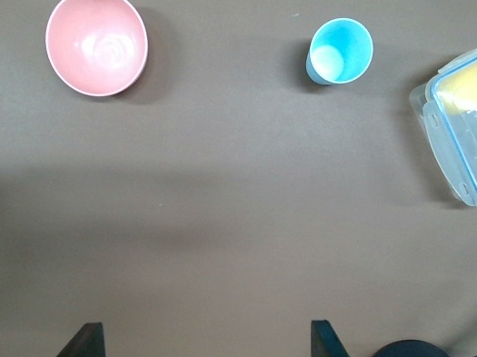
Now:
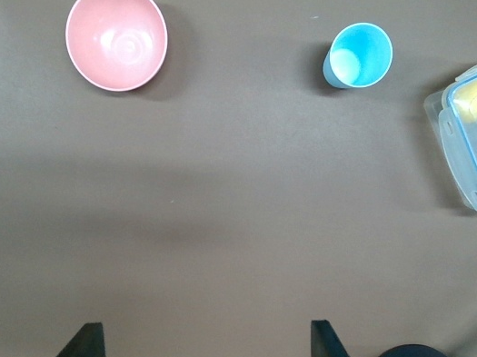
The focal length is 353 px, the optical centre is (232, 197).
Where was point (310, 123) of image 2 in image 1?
[295, 121]
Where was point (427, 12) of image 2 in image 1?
[408, 5]
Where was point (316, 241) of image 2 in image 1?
[307, 239]
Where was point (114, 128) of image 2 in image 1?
[100, 133]
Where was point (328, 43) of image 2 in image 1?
[309, 40]
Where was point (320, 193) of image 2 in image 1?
[308, 191]
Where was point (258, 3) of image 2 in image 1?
[238, 2]
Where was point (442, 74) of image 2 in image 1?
[426, 66]
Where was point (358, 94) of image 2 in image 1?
[342, 90]
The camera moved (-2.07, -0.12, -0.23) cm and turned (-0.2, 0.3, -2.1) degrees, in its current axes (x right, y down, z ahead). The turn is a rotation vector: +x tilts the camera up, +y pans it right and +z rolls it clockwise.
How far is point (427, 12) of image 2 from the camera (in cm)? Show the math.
Match in image 1: (408, 5)
Lens distortion: small
With the camera's turn undone = (408, 5) rotated by (0.2, -0.3, 2.1) degrees = (413, 10)
Shift in x = 413 − 427 = -14 px
Pixels from centre = 413 − 232 = 181 px
Depth = (focal length × move right − pixels from centre × move ahead) / shift = (353 × (-2.07) − 181 × (-0.23)) / (-14) = (-730.71 − (-41.63)) / (-14) = -689.08 / (-14) = 49.2 cm
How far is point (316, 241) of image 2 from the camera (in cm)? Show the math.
Match in image 1: (307, 239)
Lens distortion: small
With the camera's turn undone = (307, 239) rotated by (0.2, -0.3, 2.1) degrees = (303, 240)
Shift in x = 303 − 316 = -13 px
Pixels from centre = 303 − 232 = 71 px
Depth = (focal length × move right − pixels from centre × move ahead) / shift = (353 × (-2.07) − 71 × (-0.23)) / (-13) = (-730.71 − (-16.33)) / (-13) = -714.38 / (-13) = 55.0 cm
